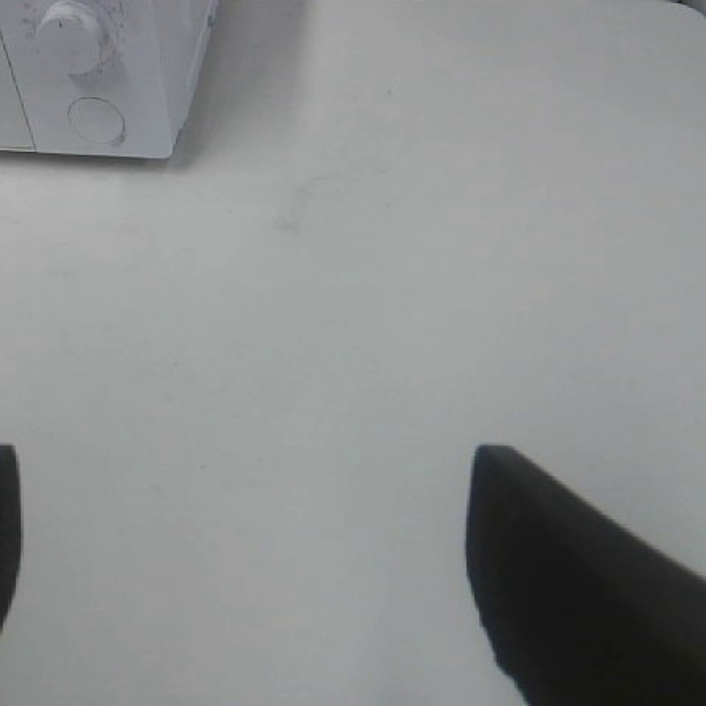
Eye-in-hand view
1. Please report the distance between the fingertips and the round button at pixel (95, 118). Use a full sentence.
The gap from the gripper tips to the round button at pixel (95, 118) is around 42.3 centimetres.
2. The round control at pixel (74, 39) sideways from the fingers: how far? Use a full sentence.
Compared with the fingertips, the round control at pixel (74, 39) sits off to the side by 8.8 centimetres to the left.
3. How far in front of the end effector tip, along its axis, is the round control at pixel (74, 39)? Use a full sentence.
The fingertips would draw even with the round control at pixel (74, 39) after a forward move of 36.7 centimetres.
